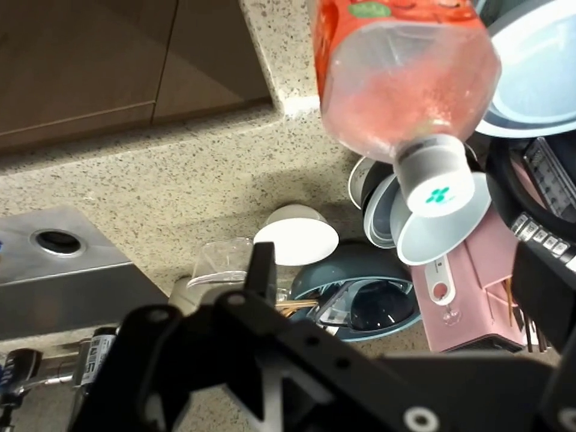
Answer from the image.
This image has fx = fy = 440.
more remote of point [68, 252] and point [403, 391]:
Point [68, 252]
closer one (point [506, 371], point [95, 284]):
Point [506, 371]
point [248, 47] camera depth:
0.686 meters
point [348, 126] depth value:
0.209 meters
